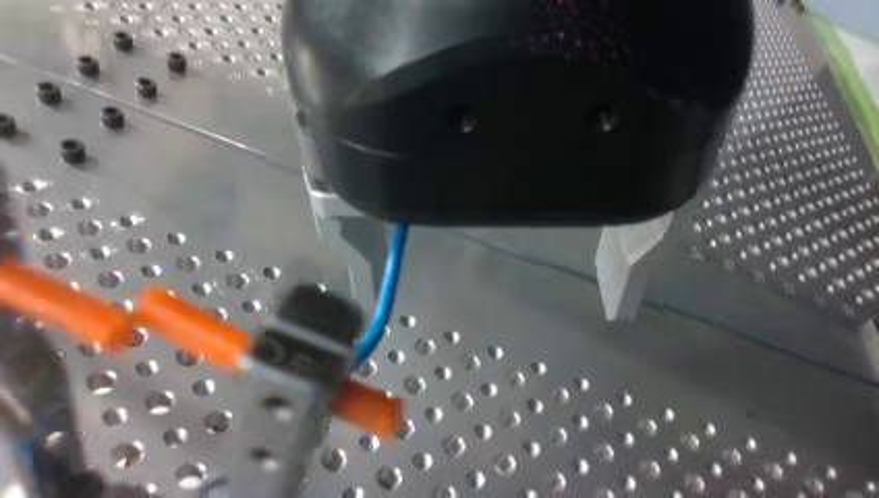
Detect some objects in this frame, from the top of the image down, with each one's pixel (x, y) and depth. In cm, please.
black screw: [123, 40], 33.4 cm
black screw: [88, 65], 31.0 cm
black screw: [177, 65], 33.5 cm
black screw: [146, 88], 31.2 cm
black screw: [48, 92], 28.8 cm
black screw: [112, 117], 29.1 cm
black screw: [7, 123], 26.8 cm
black screw: [71, 150], 26.8 cm

